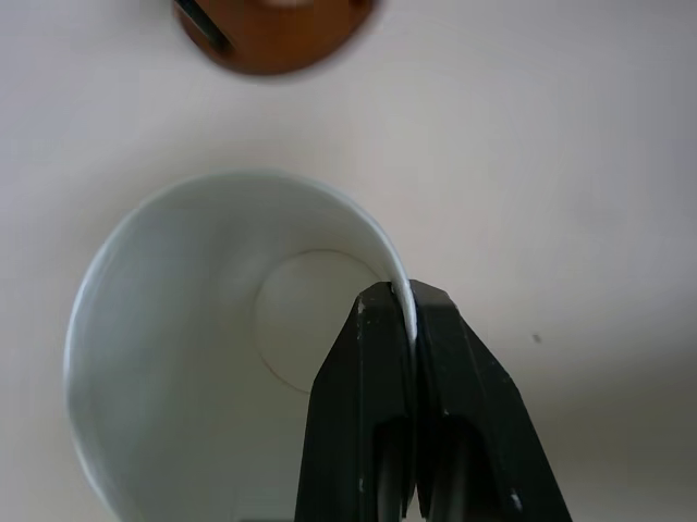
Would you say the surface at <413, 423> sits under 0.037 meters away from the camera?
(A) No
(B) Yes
A
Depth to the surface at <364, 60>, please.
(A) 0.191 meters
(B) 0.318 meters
A
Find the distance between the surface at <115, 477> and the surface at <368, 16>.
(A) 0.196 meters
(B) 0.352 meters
A
